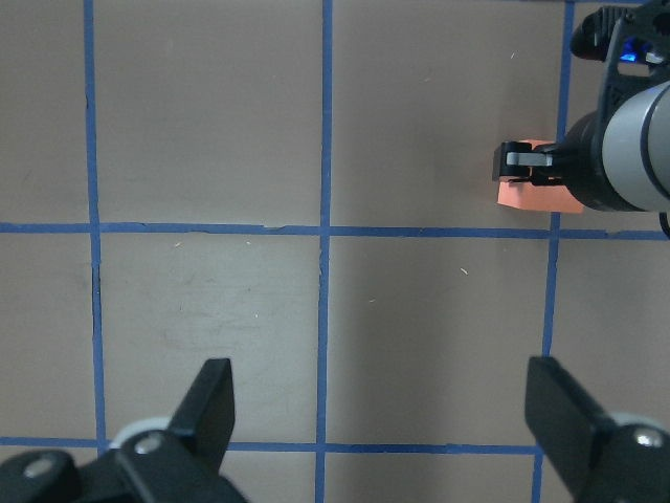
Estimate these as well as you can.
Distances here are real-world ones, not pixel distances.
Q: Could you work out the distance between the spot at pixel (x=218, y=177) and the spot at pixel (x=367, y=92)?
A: around 0.178 metres
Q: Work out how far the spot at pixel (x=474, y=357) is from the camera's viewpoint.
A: around 0.532 metres
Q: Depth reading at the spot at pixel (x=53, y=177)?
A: around 0.510 metres
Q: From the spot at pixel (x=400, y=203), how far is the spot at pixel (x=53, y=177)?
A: around 0.363 metres
